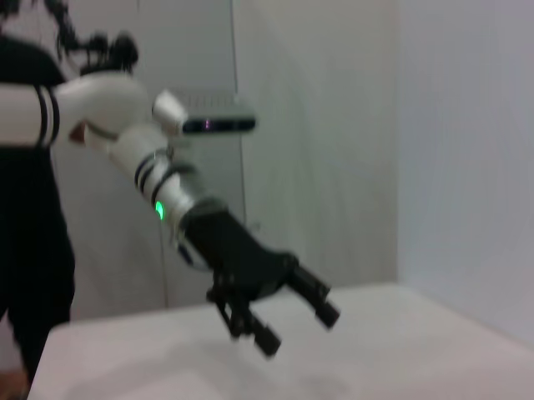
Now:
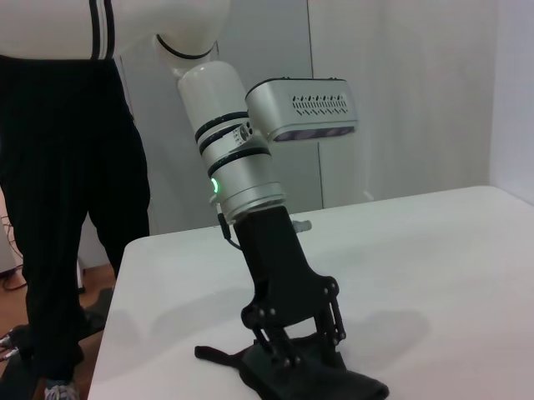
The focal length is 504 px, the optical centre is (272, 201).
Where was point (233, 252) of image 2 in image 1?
[161, 337]
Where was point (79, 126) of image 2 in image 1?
[11, 218]
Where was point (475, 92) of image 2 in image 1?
[386, 203]
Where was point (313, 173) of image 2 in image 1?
hidden
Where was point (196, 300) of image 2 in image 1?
[121, 381]
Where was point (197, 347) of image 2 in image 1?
out of view
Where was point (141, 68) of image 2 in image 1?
[79, 169]
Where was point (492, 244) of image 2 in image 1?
[400, 331]
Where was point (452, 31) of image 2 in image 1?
[366, 151]
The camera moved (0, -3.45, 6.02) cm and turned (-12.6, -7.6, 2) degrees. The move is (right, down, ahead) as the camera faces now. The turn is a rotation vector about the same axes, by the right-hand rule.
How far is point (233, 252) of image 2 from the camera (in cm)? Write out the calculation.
Same point in image 1: (161, 337)
Lens distortion: small
Corrected for the turn = (161, 337) rotated by (12.6, 7.6, -2) degrees = (235, 224)
Disparity in y = 224 - 252 = -28 px
Pixels from centre = 224 - 201 = 23 px
Depth = (focal length × move down - pixels from centre × move ahead) / disparity = (504 × (-3.45) - 23 × 6.02) / (-28) = (-1738.8 - 138.46) / (-28) = -1877.26 / (-28) = 67.0 cm
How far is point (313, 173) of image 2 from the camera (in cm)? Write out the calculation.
Same point in image 1: hidden, so can't triangulate
Estimated depth ≈ 215.5 cm
